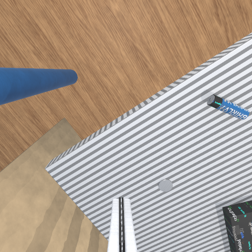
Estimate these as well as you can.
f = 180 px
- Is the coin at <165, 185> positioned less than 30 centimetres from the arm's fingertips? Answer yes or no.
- yes
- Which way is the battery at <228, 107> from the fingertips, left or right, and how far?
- From here, 13.3 centimetres to the right.
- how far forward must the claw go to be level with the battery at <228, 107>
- 10.6 centimetres ahead.
